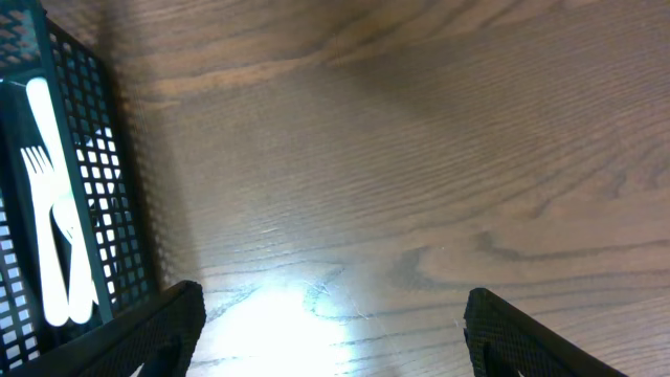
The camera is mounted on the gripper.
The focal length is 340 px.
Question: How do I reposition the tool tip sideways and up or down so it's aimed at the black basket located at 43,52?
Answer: left 19 cm, up 6 cm

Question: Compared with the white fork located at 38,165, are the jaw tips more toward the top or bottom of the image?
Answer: bottom

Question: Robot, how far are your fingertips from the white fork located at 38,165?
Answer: 33 cm

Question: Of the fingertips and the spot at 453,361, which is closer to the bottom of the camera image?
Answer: the spot at 453,361

